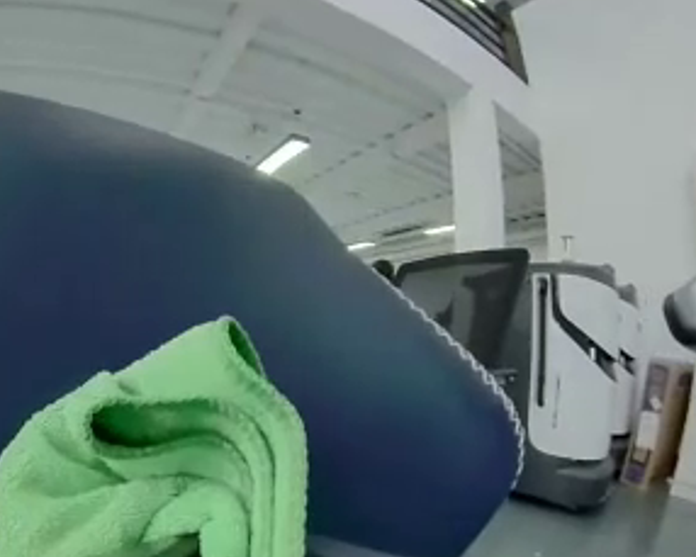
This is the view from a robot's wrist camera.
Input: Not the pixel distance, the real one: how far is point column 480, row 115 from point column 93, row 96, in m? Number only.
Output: 2.95
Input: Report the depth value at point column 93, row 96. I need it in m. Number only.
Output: 2.53
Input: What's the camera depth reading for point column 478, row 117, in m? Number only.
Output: 2.66
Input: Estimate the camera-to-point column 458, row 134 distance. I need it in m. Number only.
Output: 2.73
